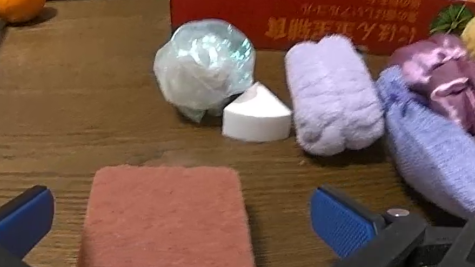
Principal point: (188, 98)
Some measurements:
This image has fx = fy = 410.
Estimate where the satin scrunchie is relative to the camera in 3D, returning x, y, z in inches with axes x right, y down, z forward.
(6.4, -0.1, 7.9)
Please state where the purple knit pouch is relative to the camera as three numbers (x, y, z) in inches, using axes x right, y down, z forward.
(5.2, 1.2, 6.9)
